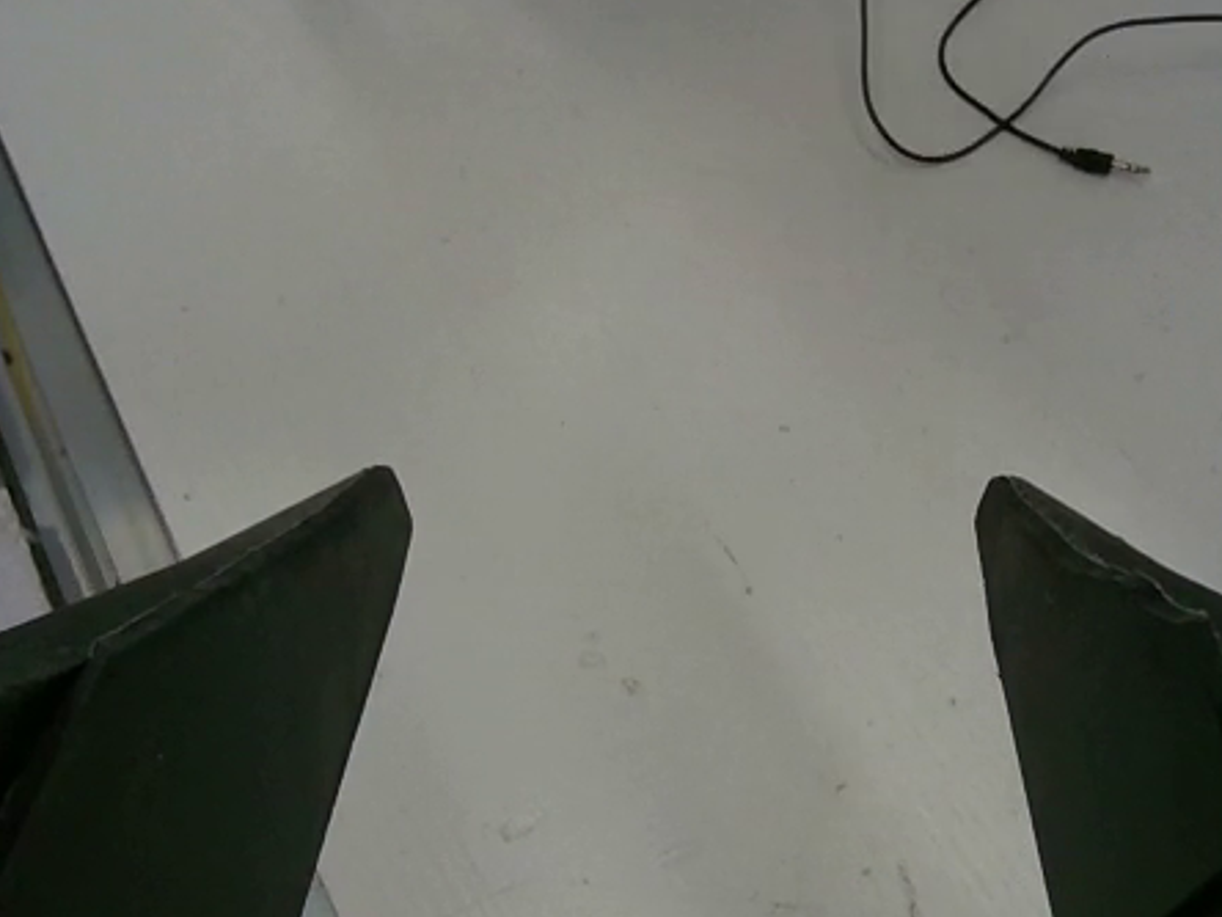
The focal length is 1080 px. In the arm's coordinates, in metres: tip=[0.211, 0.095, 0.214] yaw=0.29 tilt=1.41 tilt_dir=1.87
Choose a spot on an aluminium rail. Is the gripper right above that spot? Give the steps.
Aluminium rail: at (20, 395)
Going straight down, the gripper lands at: (733, 775)
Gap right in the image ≈ -0.273 m
Gap up in the image ≈ 0.135 m
Image right, in the arm's axes = (cos(yaw), sin(yaw)) = (cos(0.29), sin(0.29)) = (0.958, 0.286)
Image up, in the arm's axes = (-sin(yaw), cos(yaw)) = (-0.286, 0.958)
Move = gap right × image right + gap up × image up = -0.273 × (0.958, 0.286) + 0.135 × (-0.286, 0.958) = (-0.300, 0.051) m
New position = tip + move = (0.211, 0.095) + (-0.300, 0.051) = (-0.089, 0.146) m
Length of the move = √((-0.300)² + 0.051²) = 0.304 m
Lined up (within 0.02 m)? 0.304 ≥ 0.02, so no
